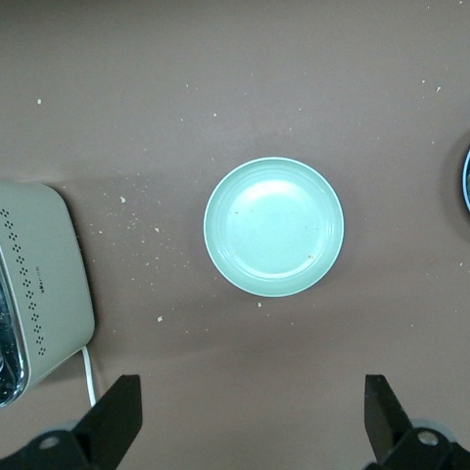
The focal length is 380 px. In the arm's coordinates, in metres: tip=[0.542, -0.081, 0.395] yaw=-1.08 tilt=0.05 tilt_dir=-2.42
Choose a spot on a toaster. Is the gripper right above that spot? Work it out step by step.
Toaster: at (27, 318)
Going straight down, the gripper lands at: (268, 245)
Error right in the picture ≈ -0.258 m
Error up in the picture ≈ -0.050 m
Picture right, in the arm's axes = (cos(yaw), sin(yaw)) = (cos(-1.08), sin(-1.08)) = (0.471, -0.882)
Picture up, in the arm's axes = (-sin(yaw), cos(yaw)) = (0.882, 0.471)
Move = error right × picture right + error up × picture up = -0.258 × (0.471, -0.882) + (-0.050) × (0.882, 0.471) = (-0.166, 0.204) m
Goal = tip + move = (0.542, -0.081) + (-0.166, 0.204) = (0.376, 0.123) m
Distance to move = √((-0.166)² + 0.204²) = 0.263 m
Lined up (within 0.02 m)? 0.263 ≥ 0.02, so no
